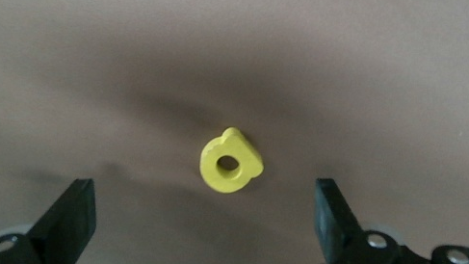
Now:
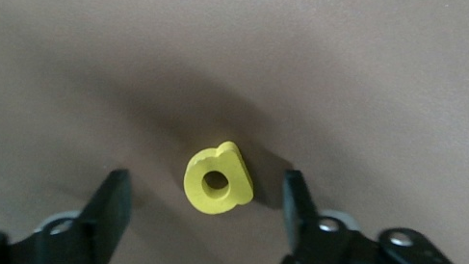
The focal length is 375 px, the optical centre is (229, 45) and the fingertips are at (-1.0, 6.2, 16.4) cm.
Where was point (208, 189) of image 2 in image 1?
[224, 172]
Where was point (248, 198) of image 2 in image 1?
[260, 171]
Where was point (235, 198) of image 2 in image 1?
[248, 174]
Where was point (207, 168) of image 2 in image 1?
[217, 155]
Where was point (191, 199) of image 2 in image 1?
[211, 184]
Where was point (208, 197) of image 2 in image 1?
[225, 178]
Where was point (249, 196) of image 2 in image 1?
[260, 168]
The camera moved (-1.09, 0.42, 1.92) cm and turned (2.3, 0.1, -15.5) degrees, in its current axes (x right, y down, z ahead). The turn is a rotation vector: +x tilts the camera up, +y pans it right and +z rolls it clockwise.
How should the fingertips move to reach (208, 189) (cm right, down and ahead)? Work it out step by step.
Match in image 1: (224, 172)
Lens distortion: small
Corrected for the turn = (224, 172) rotated by (-2.3, -0.1, 15.5) degrees = (187, 183)
Parallax in x = 187 - 208 = -21 px
Pixels from centre = 187 - 229 = -42 px
Depth = (focal length × move right - pixels from centre × move ahead) / parallax = (375 × (-1.09) - (-42) × 1.92) / (-21) = (-408.75 - (-80.64)) / (-21) = -328.11 / (-21) = 15.6 cm
Right of the camera = (x - centre x) × depth / focal length = (208 - 229) × 15.6 / 375 = -0.9 cm
Down from the camera = (y - centre y) × depth / focal length = (189 - 45) × 15.6 / 375 = 6.0 cm
From the fingertips = (right, down, depth) - fingertips = (-0.9, 6.0, 15.6) - (-1.0, 6.2, 16.4) = (0.1, -0.2, -0.8) cm
Between the fingers? yes
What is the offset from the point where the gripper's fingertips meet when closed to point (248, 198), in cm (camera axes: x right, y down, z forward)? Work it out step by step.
Match in image 1: (260, 171)
Lens distortion: small
Corrected for the turn = (260, 171) rotated by (-2.3, -0.1, 15.5) degrees = (222, 192)
Parallax in x = 222 - 248 = -26 px
Pixels from centre = 222 - 229 = -7 px
Depth = (focal length × move right - pixels from centre × move ahead) / parallax = (375 × (-1.09) - (-7) × 1.92) / (-26) = (-408.75 - (-13.44)) / (-26) = -395.31 / (-26) = 15.2 cm
Right of the camera = (x - centre x) × depth / focal length = (248 - 229) × 15.2 / 375 = 0.8 cm
Down from the camera = (y - centre y) × depth / focal length = (198 - 45) × 15.2 / 375 = 6.2 cm
From the fingertips = (right, down, depth) - fingertips = (0.8, 6.2, 15.2) - (-1.0, 6.2, 16.4) = (1.8, 0.0, -1.2) cm
Between the fingers? yes
